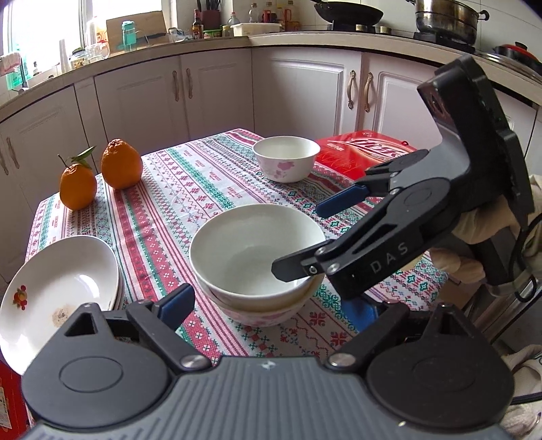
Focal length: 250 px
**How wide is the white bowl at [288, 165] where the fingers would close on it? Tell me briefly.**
It's about 3.5 in across.

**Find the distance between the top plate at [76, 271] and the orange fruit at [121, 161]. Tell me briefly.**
The distance is about 8.6 in.

